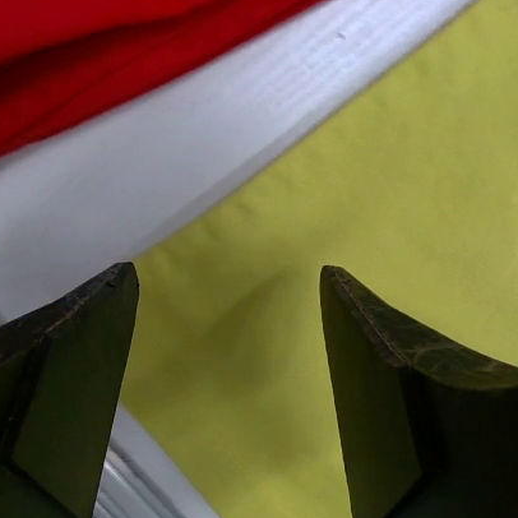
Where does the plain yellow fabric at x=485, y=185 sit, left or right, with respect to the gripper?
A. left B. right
B
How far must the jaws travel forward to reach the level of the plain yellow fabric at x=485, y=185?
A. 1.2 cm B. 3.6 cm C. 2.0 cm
B
